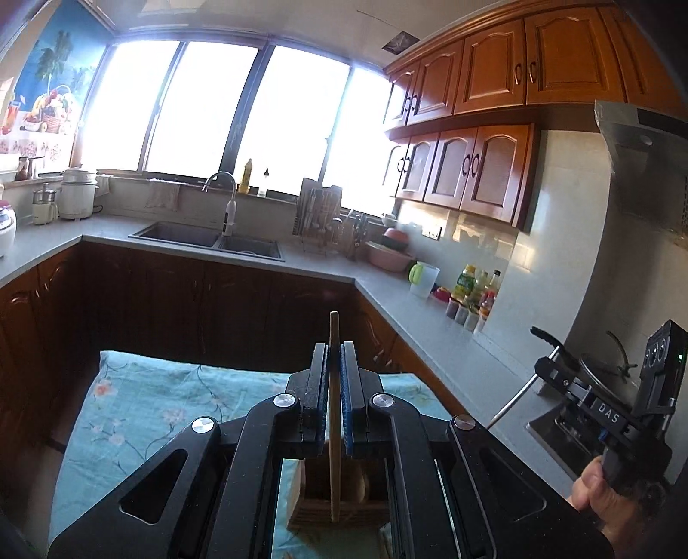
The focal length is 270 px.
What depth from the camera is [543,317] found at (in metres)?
0.648

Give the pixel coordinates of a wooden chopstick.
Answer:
(334, 413)

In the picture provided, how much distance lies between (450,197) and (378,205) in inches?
36.16

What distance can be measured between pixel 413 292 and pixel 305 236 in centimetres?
70.5

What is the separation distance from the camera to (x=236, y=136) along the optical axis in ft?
5.003

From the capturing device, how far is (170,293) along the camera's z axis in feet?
3.524

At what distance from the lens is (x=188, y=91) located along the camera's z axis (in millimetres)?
1307

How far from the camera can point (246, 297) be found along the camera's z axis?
3.904 ft

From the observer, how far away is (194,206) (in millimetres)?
1440

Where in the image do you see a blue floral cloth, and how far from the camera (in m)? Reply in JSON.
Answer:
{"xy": [151, 409], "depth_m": 0.352}

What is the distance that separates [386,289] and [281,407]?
121.9 centimetres

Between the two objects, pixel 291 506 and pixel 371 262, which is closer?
pixel 291 506

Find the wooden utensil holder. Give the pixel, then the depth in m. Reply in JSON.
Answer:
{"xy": [345, 508], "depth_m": 0.215}

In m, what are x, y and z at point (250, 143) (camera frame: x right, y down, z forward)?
(-0.551, -0.948, 1.578)

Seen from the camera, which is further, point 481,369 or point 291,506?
point 481,369

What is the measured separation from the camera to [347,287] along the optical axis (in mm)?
1305

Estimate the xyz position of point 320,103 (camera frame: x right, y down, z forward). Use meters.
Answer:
(-0.075, -1.292, 1.605)

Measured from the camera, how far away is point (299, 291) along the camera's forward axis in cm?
125.0

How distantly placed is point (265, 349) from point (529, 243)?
1.281 metres

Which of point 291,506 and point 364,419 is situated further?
point 291,506
